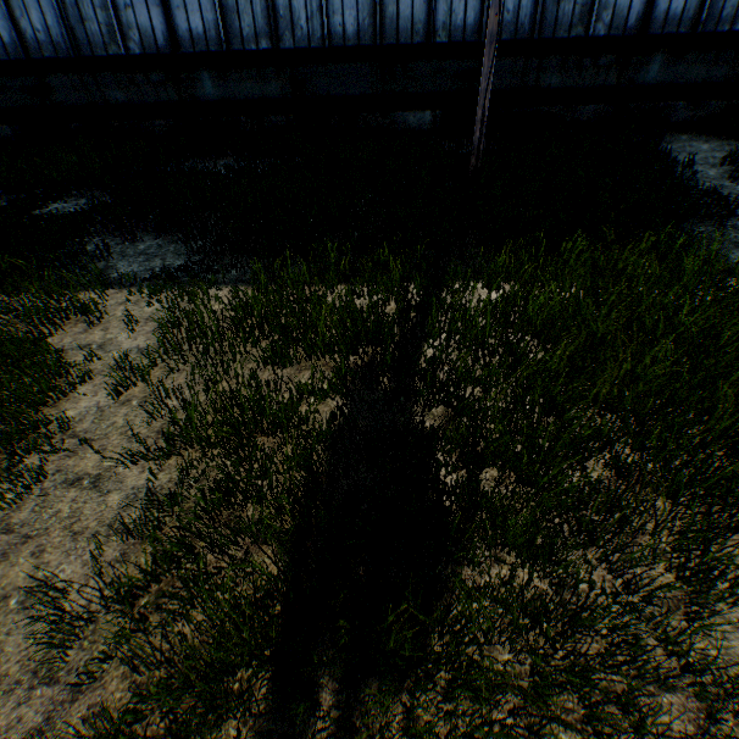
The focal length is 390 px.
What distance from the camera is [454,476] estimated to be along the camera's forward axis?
359 centimetres

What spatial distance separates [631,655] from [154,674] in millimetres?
3046

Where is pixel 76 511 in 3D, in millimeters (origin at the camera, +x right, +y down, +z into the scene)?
(-2603, 1265, 3509)

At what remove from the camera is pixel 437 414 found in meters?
4.13

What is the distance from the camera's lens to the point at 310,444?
366 centimetres

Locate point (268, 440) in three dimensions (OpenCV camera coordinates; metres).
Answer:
(-1.02, 0.73, 3.97)

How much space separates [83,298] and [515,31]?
1264 cm

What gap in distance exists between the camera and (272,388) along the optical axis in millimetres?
4193

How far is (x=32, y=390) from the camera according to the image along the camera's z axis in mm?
4354

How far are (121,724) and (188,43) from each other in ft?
48.5

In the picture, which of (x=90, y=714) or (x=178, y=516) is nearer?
(x=90, y=714)

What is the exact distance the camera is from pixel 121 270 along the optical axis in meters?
6.68

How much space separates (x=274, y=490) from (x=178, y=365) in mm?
2127

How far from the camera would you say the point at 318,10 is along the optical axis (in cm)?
1063

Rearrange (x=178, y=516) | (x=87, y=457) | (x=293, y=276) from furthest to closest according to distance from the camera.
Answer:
(x=293, y=276) > (x=87, y=457) > (x=178, y=516)

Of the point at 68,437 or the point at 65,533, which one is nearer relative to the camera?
the point at 65,533

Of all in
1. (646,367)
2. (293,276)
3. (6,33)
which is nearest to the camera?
(646,367)

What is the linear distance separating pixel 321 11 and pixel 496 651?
1430 cm

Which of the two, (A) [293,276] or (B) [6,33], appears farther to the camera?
(B) [6,33]

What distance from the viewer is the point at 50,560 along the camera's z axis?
3.21 metres

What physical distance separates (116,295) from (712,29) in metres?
16.2

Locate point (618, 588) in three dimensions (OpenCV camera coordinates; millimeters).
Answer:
(1849, 1624, 2860)

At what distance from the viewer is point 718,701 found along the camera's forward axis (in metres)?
2.38
